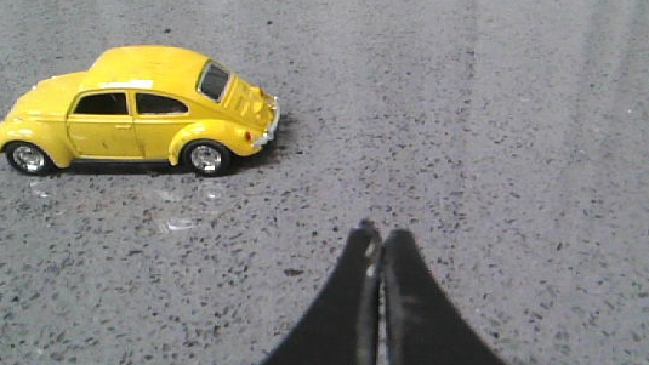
> To pick up the yellow beetle near (148, 103), how wide is it across?
A. 4.7 cm
B. 7.1 cm
A
> Estimate the camera's range to the yellow beetle near (148, 103).
A. 11.8 cm
B. 44.0 cm
C. 6.1 cm
D. 22.8 cm
D
